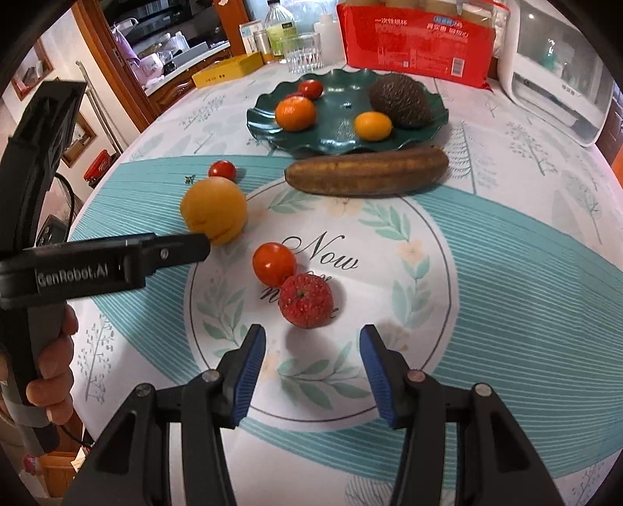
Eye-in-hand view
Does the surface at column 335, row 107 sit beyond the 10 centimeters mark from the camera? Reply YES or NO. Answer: YES.
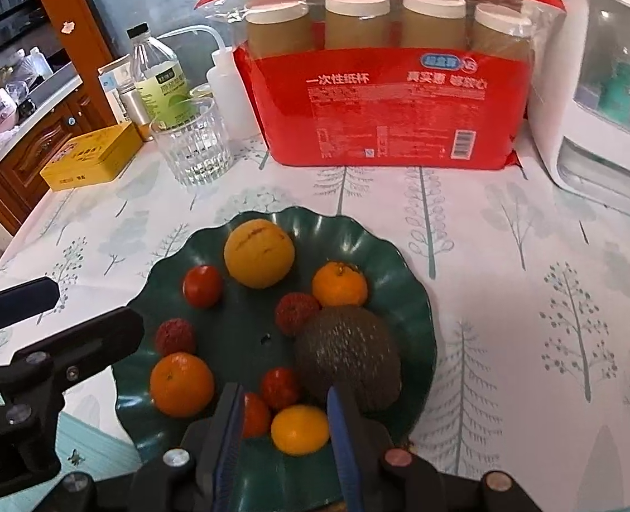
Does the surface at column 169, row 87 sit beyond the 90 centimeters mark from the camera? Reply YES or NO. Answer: NO.
